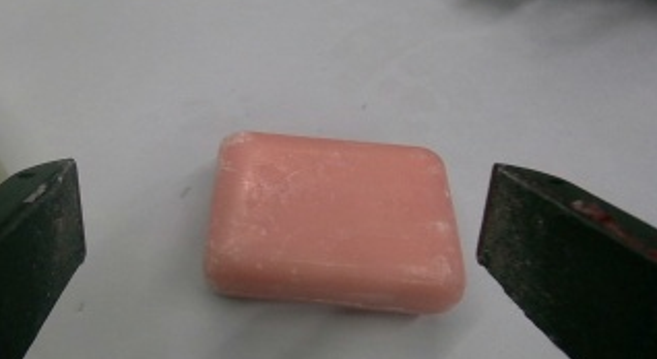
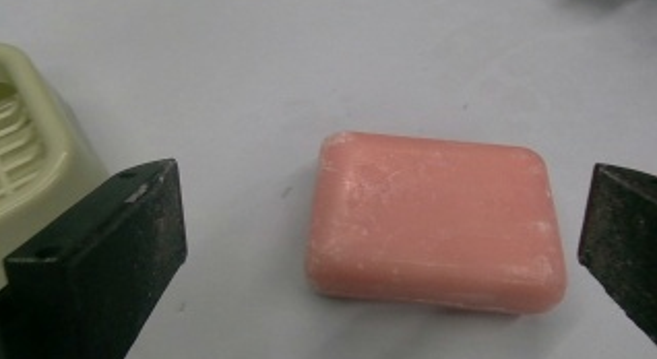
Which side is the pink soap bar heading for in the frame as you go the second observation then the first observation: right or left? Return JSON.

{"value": "left"}

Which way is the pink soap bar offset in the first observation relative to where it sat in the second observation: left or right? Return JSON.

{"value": "left"}

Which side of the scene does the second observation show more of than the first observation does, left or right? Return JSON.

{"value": "left"}

